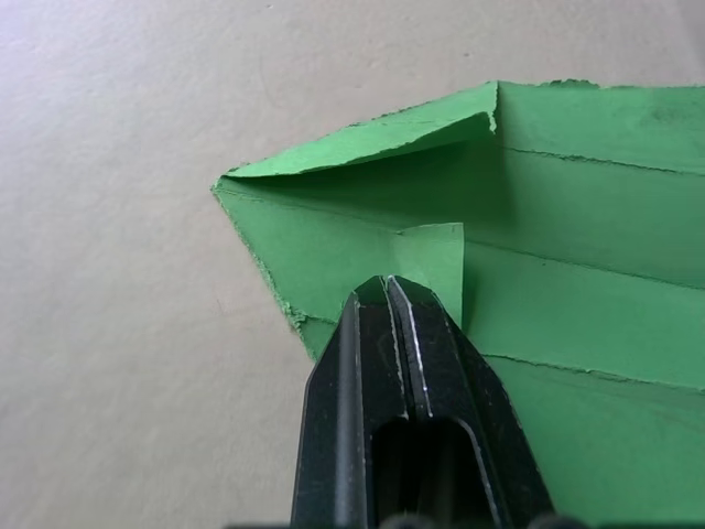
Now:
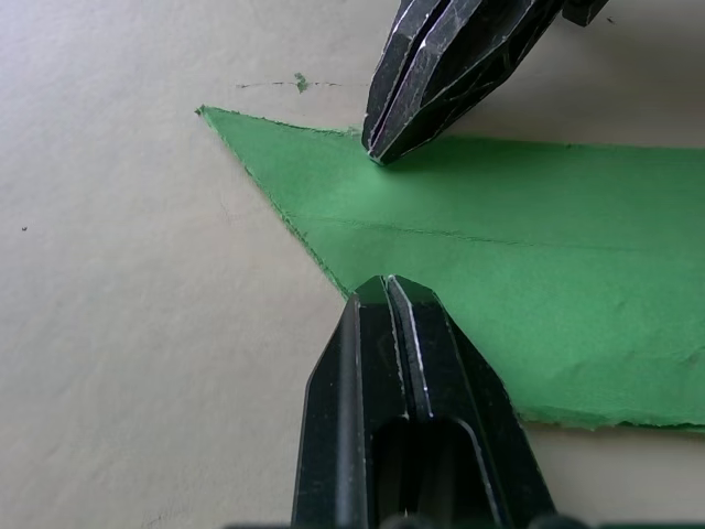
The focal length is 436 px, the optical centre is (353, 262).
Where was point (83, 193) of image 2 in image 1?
[53, 273]
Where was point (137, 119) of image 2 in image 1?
[127, 191]
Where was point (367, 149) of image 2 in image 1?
moved
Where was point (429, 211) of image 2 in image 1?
hidden
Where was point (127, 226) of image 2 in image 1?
[101, 316]
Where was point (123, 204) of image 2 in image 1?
[100, 289]
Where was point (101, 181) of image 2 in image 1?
[77, 259]
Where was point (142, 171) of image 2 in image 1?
[127, 251]
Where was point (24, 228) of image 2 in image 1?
out of view
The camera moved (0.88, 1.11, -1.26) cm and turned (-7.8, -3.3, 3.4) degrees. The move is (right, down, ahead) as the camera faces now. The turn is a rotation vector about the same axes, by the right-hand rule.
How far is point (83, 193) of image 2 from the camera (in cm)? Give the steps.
Match in image 1: (53, 273)
Lens distortion: small
With the camera's turn undone = (53, 273) rotated by (7.8, 3.3, -3.4) degrees = (87, 231)
Parallax in y = 231 - 193 = 38 px
Pixels from centre = 231 - 262 = -31 px
Depth = (focal length × move down - pixels from centre × move ahead) / parallax = (436 × 1.11 - (-31) × (-1.26)) / 38 = (483.96 - 39.06) / 38 = 444.9 / 38 = 11.7 cm
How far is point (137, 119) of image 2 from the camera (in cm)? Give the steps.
Match in image 1: (127, 191)
Lens distortion: small
With the camera's turn undone = (127, 191) rotated by (7.8, 3.3, -3.4) degrees = (146, 144)
Parallax in y = 144 - 119 = 25 px
Pixels from centre = 144 - 262 = -118 px
Depth = (focal length × move down - pixels from centre × move ahead) / parallax = (436 × 1.11 - (-118) × (-1.26)) / 25 = (483.96 - 148.68) / 25 = 335.28 / 25 = 13.4 cm
